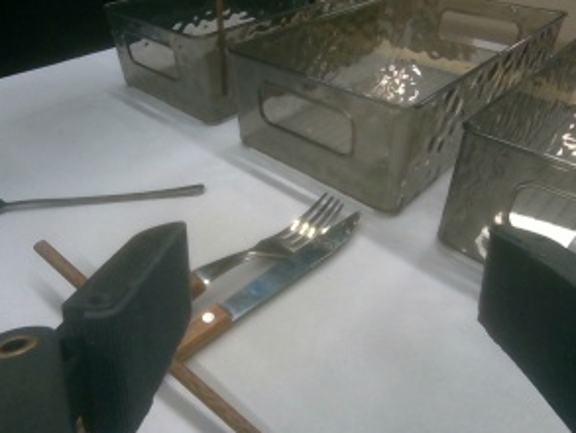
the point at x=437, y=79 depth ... 17.5 inches.
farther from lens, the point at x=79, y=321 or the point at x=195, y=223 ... The point at x=195, y=223.
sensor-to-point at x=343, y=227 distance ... 10.3 inches.
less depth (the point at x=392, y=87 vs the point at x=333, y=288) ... The point at x=333, y=288.
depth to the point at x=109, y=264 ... 3.0 inches.
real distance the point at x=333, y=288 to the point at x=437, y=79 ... 12.2 inches.
